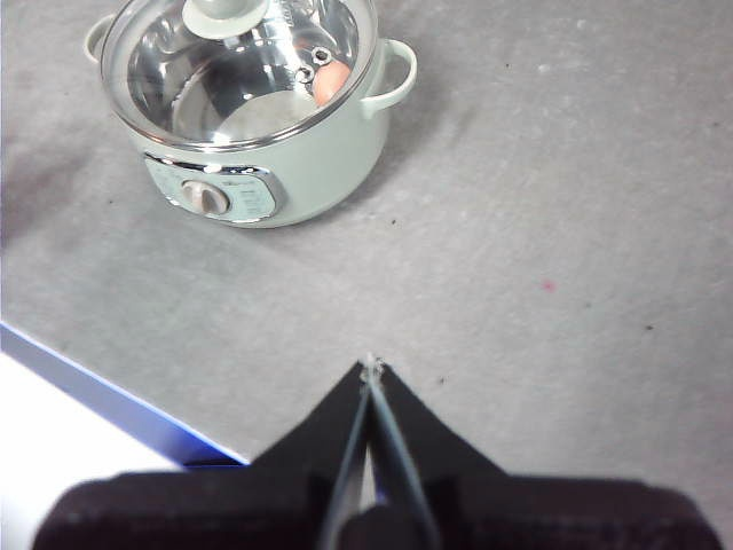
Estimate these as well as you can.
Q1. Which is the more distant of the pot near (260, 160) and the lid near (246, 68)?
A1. Of the pot near (260, 160) and the lid near (246, 68), the more remote from the camera is the lid.

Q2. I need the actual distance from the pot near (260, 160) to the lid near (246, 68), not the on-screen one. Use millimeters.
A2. Between the pot near (260, 160) and the lid near (246, 68), the distance is 183 mm.

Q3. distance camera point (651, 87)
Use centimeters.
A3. Measured from the camera, point (651, 87) is 55.5 cm away.

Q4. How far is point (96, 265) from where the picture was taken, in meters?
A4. Point (96, 265) lies at roughly 0.511 m from the camera.

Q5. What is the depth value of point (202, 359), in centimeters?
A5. The camera sees point (202, 359) at a depth of 46.3 cm.

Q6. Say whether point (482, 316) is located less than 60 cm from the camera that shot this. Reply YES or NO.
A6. YES

